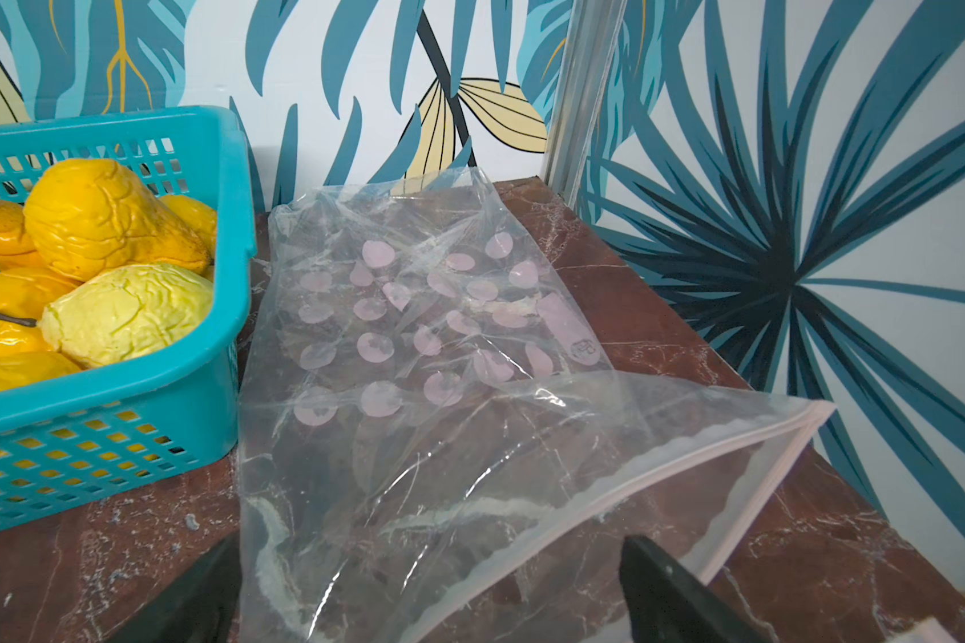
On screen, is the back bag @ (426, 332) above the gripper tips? yes
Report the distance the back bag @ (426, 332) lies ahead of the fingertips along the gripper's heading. 8 in
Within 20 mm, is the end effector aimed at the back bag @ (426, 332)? no
